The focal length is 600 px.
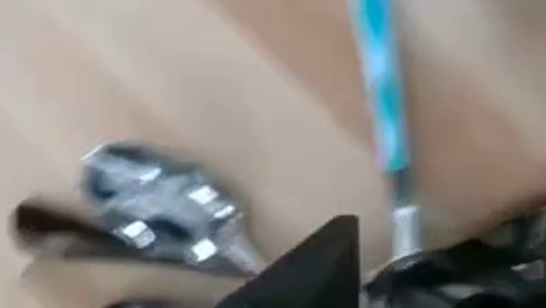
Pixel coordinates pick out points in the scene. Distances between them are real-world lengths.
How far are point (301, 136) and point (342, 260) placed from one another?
4.91 inches

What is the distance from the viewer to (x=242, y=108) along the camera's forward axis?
8.42 inches

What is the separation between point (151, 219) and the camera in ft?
0.739

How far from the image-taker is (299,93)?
20.7cm

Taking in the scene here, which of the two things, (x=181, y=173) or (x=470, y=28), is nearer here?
(x=470, y=28)

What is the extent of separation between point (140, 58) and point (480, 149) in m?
0.122

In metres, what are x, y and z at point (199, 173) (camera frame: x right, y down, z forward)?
(-0.024, 0.007, 0.221)

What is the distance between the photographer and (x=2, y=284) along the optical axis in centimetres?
25.4

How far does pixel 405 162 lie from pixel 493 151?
2.9cm

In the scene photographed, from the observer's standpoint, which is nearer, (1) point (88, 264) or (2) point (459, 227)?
(2) point (459, 227)

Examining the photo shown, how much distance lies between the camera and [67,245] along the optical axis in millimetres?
242

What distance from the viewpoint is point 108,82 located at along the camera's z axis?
0.228 meters

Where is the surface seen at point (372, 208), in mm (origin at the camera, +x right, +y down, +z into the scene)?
(34, 19, 205)

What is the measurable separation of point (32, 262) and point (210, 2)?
4.74 inches

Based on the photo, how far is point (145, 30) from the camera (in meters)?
0.221

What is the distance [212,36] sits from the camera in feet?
0.700

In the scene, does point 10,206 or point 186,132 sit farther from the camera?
point 10,206

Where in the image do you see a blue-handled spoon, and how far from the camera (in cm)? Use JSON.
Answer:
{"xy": [366, 8], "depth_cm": 19.2}
